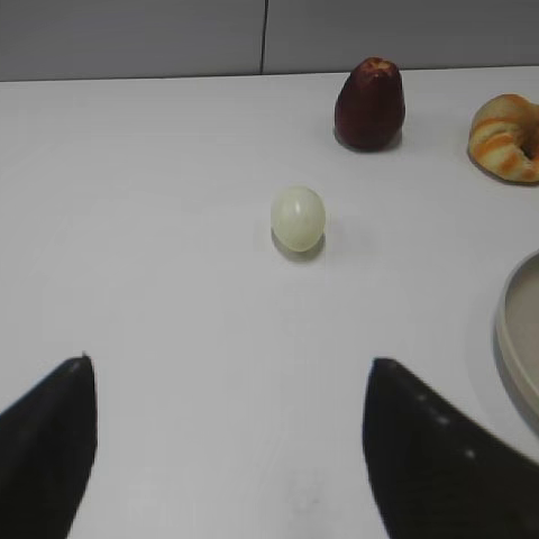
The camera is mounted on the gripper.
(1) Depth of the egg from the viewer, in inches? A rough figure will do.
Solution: 18
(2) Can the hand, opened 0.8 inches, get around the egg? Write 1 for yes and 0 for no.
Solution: 0
